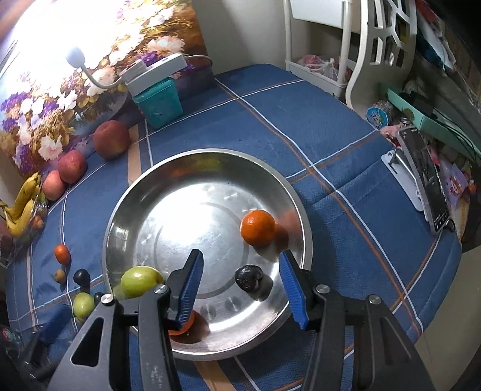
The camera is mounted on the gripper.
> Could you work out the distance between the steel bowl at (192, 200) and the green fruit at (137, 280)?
119 mm
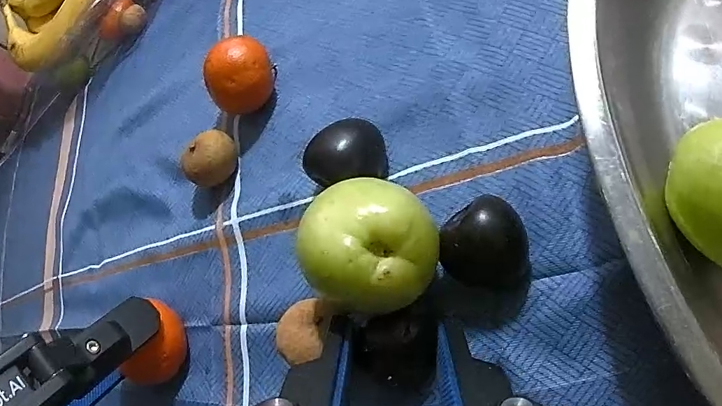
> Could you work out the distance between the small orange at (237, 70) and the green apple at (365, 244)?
108 mm
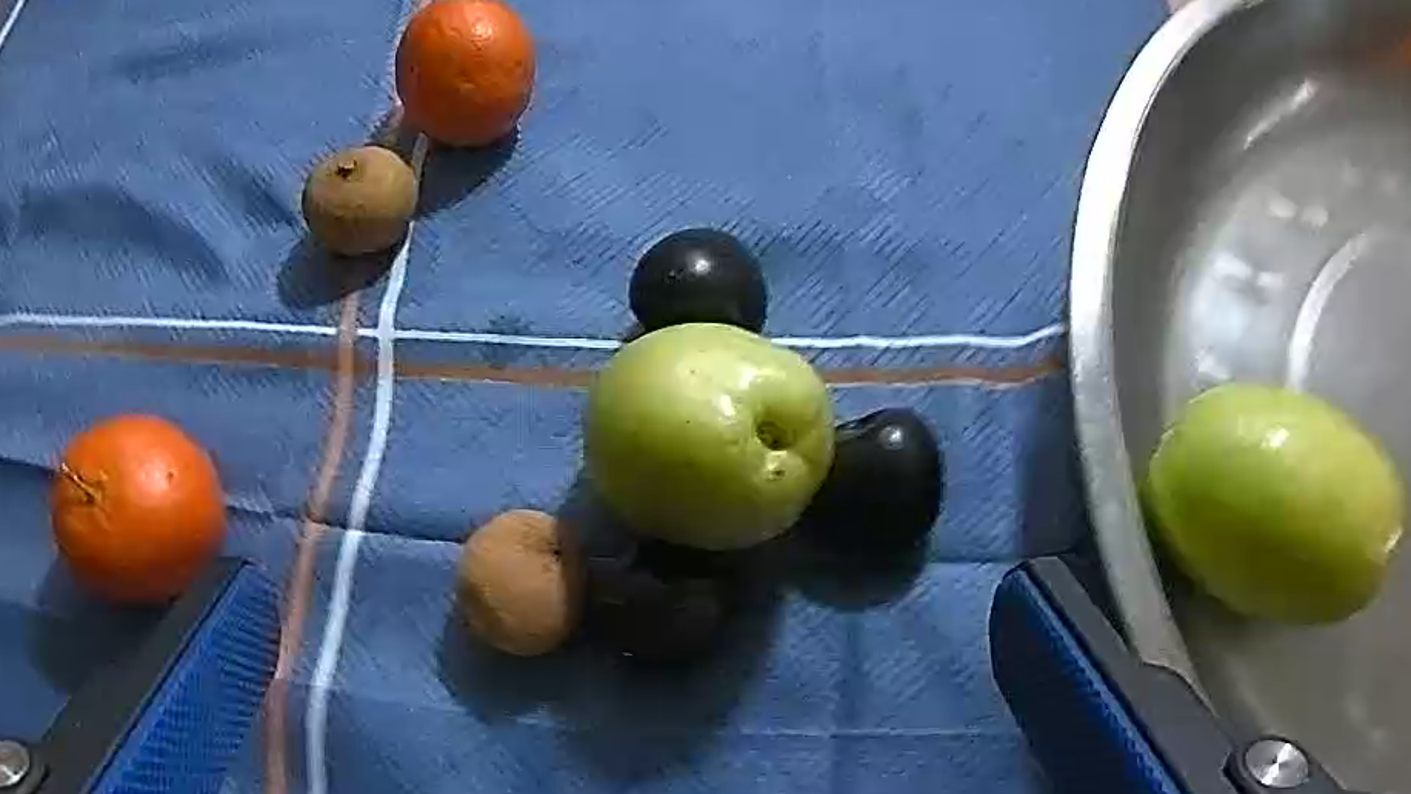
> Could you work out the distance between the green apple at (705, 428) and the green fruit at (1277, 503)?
96 mm
